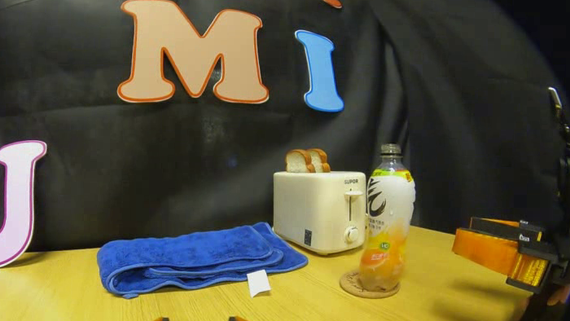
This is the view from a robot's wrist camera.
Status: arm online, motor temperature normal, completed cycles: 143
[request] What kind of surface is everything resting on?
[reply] Everything rests on a light wooden tabletop.
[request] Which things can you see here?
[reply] I can see a toaster with bread, a folded blue towel, a bottle on a round coaster, a small white piece of paper or tag, large colorful letters and part of an orange and black device.
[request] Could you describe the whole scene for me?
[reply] A toaster with bread in it stands on a wooden table, with a folded blue towel on one side and a drink bottle on a round coaster on the other. Behind them hangs a dark cloth with large colorful letters on it. Part of an orange and black device reaches in from the right.
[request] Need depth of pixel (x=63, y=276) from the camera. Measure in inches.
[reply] approx. 11.1 inches
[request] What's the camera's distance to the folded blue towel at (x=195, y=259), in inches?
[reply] approx. 15.2 inches
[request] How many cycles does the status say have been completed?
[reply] 143 cycles
